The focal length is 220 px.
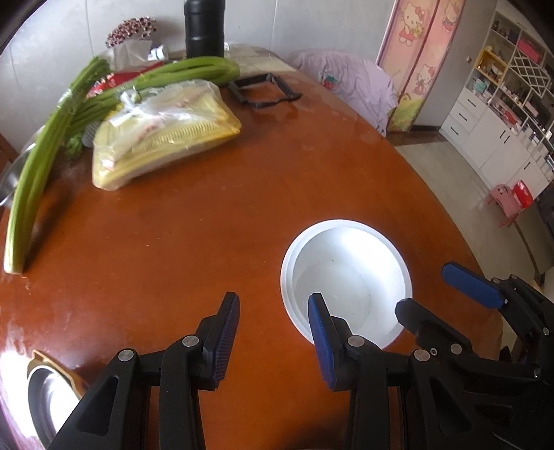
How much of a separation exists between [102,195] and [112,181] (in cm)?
5.0

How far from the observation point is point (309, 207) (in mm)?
254

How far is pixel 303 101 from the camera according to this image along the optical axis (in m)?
0.407

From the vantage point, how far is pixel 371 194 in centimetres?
27.9

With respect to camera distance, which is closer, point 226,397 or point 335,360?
point 335,360

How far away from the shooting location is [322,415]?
0.136 m

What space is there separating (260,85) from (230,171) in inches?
11.81

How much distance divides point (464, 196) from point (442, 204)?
49.3 centimetres

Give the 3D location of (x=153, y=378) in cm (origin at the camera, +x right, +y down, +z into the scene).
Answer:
(-4.8, 5.7, 6.0)

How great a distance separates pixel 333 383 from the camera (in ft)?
0.202

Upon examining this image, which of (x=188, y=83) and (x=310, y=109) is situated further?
(x=310, y=109)

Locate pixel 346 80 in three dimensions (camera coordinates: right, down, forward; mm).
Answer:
(358, -765, 952)

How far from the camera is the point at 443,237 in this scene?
0.838ft

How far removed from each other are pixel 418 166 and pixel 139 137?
203.3 cm

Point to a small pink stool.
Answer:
(504, 199)

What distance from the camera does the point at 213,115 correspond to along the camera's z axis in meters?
0.267

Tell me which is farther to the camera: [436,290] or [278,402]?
[436,290]

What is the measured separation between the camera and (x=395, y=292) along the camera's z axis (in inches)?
6.28
